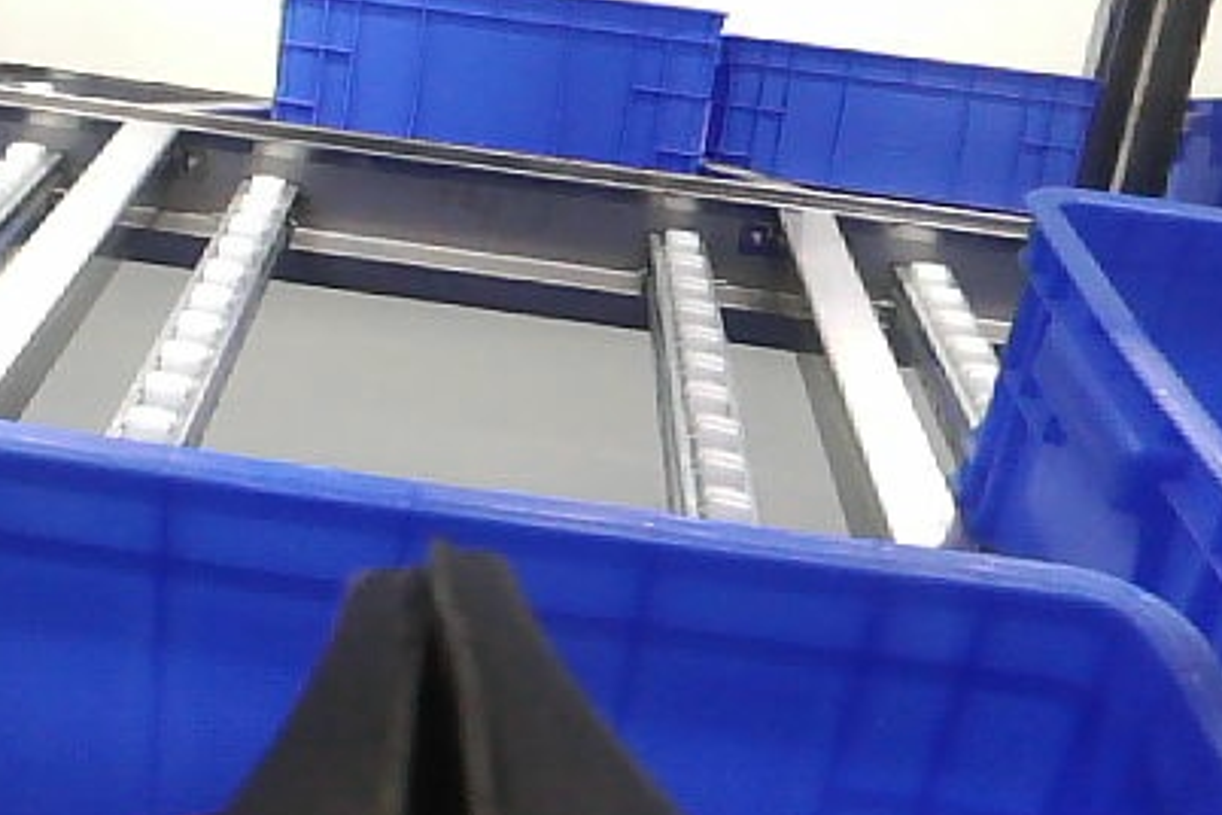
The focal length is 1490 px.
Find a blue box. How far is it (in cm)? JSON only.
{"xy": [481, 65], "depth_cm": 147.1}
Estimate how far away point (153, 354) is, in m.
0.838
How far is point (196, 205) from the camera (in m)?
1.112
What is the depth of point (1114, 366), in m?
0.591
